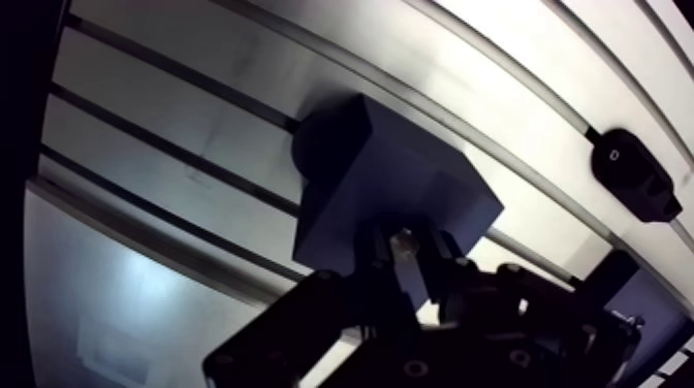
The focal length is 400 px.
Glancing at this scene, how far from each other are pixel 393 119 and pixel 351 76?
3.8 cm

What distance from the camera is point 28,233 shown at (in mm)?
257

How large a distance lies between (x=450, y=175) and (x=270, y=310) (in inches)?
3.82

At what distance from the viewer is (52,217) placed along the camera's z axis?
0.249m

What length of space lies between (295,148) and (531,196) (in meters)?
0.163

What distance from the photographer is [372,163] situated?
6.43 inches

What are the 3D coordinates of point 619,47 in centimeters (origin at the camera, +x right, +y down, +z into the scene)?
(18.9, -9.9, 19.7)

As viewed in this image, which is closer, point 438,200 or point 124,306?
point 438,200

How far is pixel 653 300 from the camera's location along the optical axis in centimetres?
29.7

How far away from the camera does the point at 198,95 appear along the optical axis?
0.222 m

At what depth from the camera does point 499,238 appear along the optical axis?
0.276 metres

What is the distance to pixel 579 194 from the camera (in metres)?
0.248

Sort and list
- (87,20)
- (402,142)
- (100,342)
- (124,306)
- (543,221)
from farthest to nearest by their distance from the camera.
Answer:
(100,342) > (124,306) > (543,221) > (87,20) > (402,142)

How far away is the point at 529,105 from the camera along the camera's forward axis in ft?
0.724

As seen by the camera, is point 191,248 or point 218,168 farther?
point 191,248

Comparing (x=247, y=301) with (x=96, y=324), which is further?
(x=96, y=324)

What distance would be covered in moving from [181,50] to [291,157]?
92 millimetres

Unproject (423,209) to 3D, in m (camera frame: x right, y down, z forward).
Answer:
(0.041, 0.005, 0.172)

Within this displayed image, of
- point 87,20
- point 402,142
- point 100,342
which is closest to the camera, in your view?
point 402,142

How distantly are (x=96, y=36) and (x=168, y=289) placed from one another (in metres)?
0.189

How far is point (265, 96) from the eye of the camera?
0.727 feet

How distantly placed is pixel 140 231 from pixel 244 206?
86 mm

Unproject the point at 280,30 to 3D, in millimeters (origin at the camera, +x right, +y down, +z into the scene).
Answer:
(-29, -95, 209)
